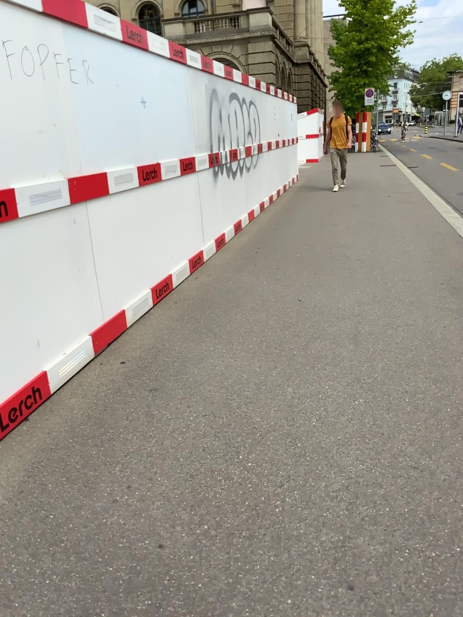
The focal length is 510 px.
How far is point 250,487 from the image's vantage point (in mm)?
2053

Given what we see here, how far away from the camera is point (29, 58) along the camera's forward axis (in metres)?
2.61

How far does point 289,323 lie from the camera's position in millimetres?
3754

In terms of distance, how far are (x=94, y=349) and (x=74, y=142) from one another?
4.20 ft

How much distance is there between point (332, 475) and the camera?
2.11 m

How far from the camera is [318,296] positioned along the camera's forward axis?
4.29m

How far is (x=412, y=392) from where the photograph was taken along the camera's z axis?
2736 millimetres

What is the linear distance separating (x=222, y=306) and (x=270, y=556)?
260 centimetres

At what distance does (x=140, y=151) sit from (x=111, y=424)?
2298mm

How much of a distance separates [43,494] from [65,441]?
0.37m

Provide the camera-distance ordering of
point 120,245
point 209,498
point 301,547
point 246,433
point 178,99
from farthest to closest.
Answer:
point 178,99
point 120,245
point 246,433
point 209,498
point 301,547

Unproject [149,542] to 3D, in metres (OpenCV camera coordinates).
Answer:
(-0.29, 0.82, 1.79)

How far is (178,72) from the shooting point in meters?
4.71

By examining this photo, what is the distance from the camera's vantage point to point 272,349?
10.9ft

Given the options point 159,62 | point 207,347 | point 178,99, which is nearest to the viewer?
point 207,347

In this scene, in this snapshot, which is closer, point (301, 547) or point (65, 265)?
point (301, 547)

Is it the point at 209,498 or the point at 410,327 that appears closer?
the point at 209,498

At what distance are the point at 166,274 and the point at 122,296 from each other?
876 millimetres

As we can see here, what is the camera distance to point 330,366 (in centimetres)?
307

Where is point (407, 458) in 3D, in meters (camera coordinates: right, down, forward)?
(0.75, 0.65, 2.20)

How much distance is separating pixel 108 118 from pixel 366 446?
2.65 m

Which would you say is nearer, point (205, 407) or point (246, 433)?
point (246, 433)

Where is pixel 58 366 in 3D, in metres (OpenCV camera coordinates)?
(-0.99, 0.34, 2.90)
